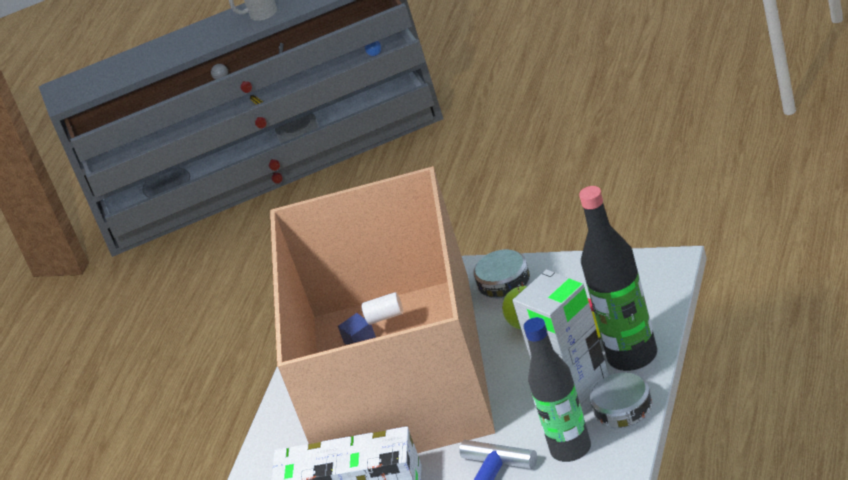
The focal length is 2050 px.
please estimate depth for the cube located at column 356, row 330
Give it in metres.
Answer:
3.15 meters
Tell me how far it is between the box located at column 566, row 328 and the cube located at column 356, row 330. Give it in metres.
Answer:
0.43 meters
Range to the hammer located at column 496, row 457 (metres)?
Answer:
2.87 meters
The point at column 600, row 54 and the point at column 371, row 349: which of them is farther from the lens?
Answer:
the point at column 600, row 54
Give me the direct distance from the hammer located at column 496, row 457 to the can located at column 501, row 273. Give it in metres.
Answer:
0.40 meters
